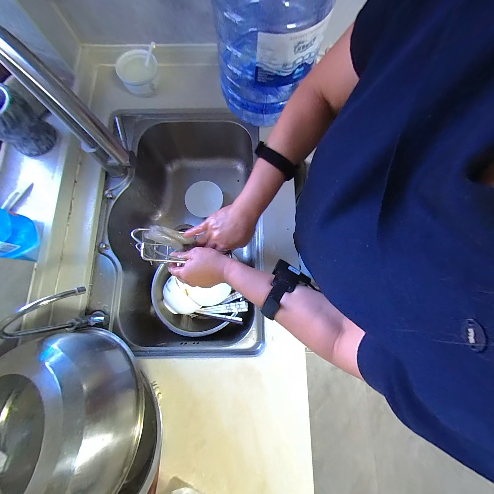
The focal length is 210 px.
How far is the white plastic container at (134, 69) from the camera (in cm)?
60.5
